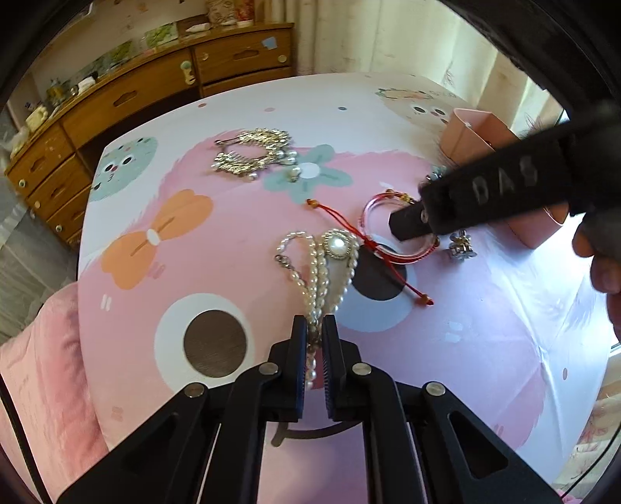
In terms of distance to the camera, which is greater: point (x=129, y=250) or point (x=248, y=360)?
Point (x=129, y=250).
distance camera point (x=173, y=380)
(in mm) A rough figure will do.
115 mm.
how far point (x=129, y=250) from point (x=248, y=360)
(in mm) A rough figure will do.
133 mm.
which is nearer, point (x=486, y=323) or point (x=274, y=145)
Point (x=486, y=323).
